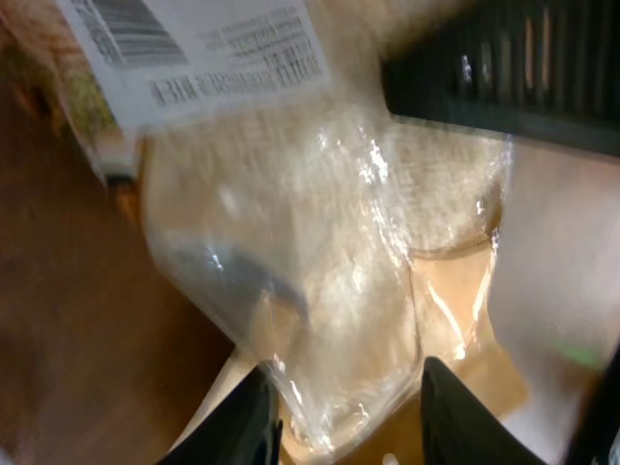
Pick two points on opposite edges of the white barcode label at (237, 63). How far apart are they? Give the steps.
True span ~ 7.4 cm
Opposite edges: (91, 63), (326, 63)
Span in the image = 326 - 91 = 235 px
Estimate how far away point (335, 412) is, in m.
0.17
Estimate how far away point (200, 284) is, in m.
0.13
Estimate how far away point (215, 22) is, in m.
0.12
